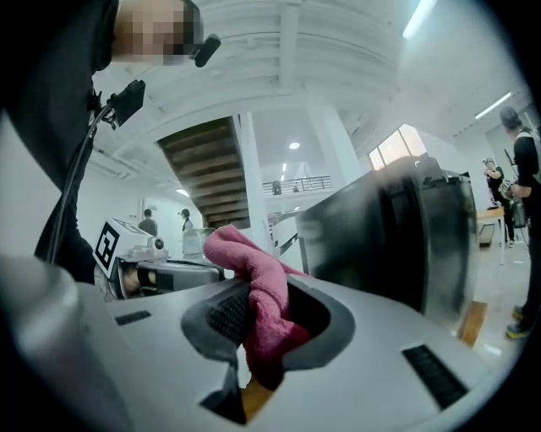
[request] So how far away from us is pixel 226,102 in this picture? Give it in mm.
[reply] 1179
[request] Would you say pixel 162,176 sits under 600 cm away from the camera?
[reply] Yes.
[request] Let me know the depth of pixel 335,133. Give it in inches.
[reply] 41.8
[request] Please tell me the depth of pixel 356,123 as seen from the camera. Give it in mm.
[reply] 4247
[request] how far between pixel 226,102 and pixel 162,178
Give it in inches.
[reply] 89.1
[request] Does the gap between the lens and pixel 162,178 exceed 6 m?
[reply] No.
